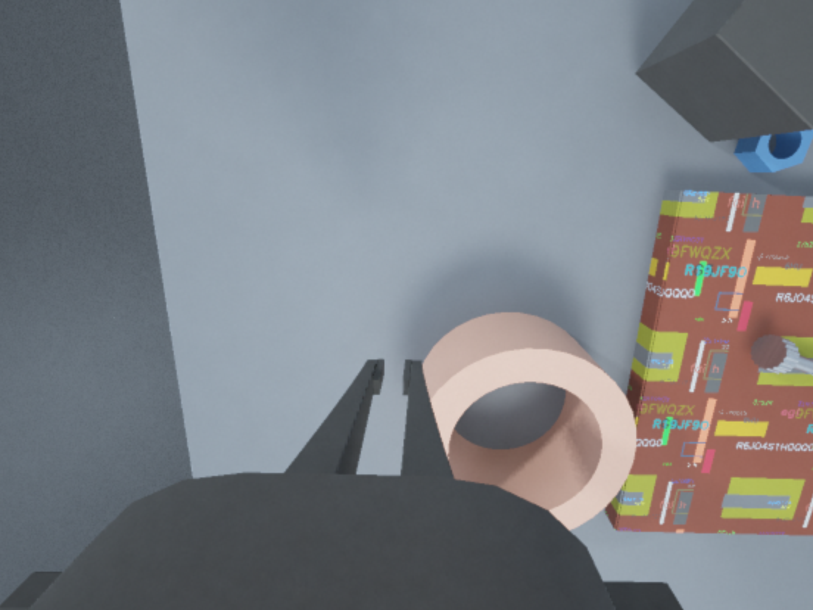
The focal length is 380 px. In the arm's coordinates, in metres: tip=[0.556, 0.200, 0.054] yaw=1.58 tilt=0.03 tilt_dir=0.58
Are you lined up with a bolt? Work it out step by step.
Bolt: at (788, 357)
Where the gripper would land: (404, 299)
Gap right in the picture ≈ 0.197 m
Gap up in the picture ≈ -0.017 m
Picture right, in the arm's axes = (cos(yaw), sin(yaw)) = (cos(1.58), sin(1.58)) = (-0.009, 1.000)
Picture up, in the arm's axes = (-sin(yaw), cos(yaw)) = (-1.000, -0.009)
Move = gap right × picture right + gap up × picture up = 0.197 × (-0.009, 1.000) + (-0.017) × (-1.000, -0.009) = (0.015, 0.197) m
New position = tip + move = (0.556, 0.200) + (0.015, 0.197) = (0.571, 0.397) m
Length of the move = √(0.015² + 0.197²) = 0.198 m
Lined up (within 0.02 m)? 0.198 ≥ 0.02, so no
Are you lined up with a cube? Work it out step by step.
Cube: at (779, 31)
Where the gripper would land: (404, 299)
Gap right in the picture ≈ 0.138 m
Gap up in the picture ≈ 0.123 m
Picture right, in the arm's axes = (cos(yaw), sin(yaw)) = (cos(1.58), sin(1.58)) = (-0.009, 1.000)
Picture up, in the arm's axes = (-sin(yaw), cos(yaw)) = (-1.000, -0.009)
Move = gap right × picture right + gap up × picture up = 0.138 × (-0.009, 1.000) + 0.123 × (-1.000, -0.009) = (-0.124, 0.137) m
New position = tip + move = (0.556, 0.200) + (-0.124, 0.137) = (0.432, 0.337) m
Length of the move = √((-0.124)² + 0.137²) = 0.185 m
Lined up (within 0.02 m)? 0.185 ≥ 0.02, so no
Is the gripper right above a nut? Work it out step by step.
Nut: at (784, 151)
Where the gripper would land: (404, 299)
Gap right in the picture ≈ 0.196 m
Gap up in the picture ≈ 0.085 m
Picture right, in the arm's axes = (cos(yaw), sin(yaw)) = (cos(1.58), sin(1.58)) = (-0.009, 1.000)
Picture up, in the arm's axes = (-sin(yaw), cos(yaw)) = (-1.000, -0.009)
Move = gap right × picture right + gap up × picture up = 0.196 × (-0.009, 1.000) + 0.085 × (-1.000, -0.009) = (-0.087, 0.195) m
New position = tip + move = (0.556, 0.200) + (-0.087, 0.195) = (0.469, 0.395) m
Length of the move = √((-0.087)² + 0.195²) = 0.214 m
Lined up (within 0.02 m)? 0.214 ≥ 0.02, so no
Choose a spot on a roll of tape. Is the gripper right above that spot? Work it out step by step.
Roll of tape: at (575, 441)
Where the gripper would land: (404, 299)
Gap right in the picture ≈ 0.097 m
Gap up in the picture ≈ -0.075 m
Picture right, in the arm's axes = (cos(yaw), sin(yaw)) = (cos(1.58), sin(1.58)) = (-0.009, 1.000)
Picture up, in the arm's axes = (-sin(yaw), cos(yaw)) = (-1.000, -0.009)
Move = gap right × picture right + gap up × picture up = 0.097 × (-0.009, 1.000) + (-0.075) × (-1.000, -0.009) = (0.074, 0.098) m
New position = tip + move = (0.556, 0.200) + (0.074, 0.098) = (0.630, 0.298) m
Length of the move = √(0.074² + 0.098²) = 0.123 m
Lined up (within 0.02 m)? 0.123 ≥ 0.02, so no
